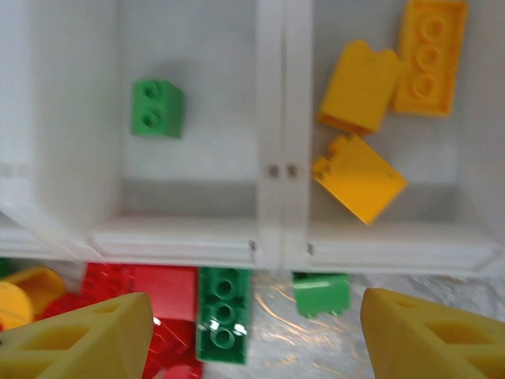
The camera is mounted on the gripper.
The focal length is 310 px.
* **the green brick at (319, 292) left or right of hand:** right
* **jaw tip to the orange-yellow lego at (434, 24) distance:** 0.184 m
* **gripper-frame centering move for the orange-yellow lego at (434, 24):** right 0.103 m, up 0.083 m
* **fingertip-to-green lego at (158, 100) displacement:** left 0.055 m, up 0.043 m, forward 0.114 m
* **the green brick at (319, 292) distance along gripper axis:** 0.066 m
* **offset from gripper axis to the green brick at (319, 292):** right 0.037 m, down 0.057 m
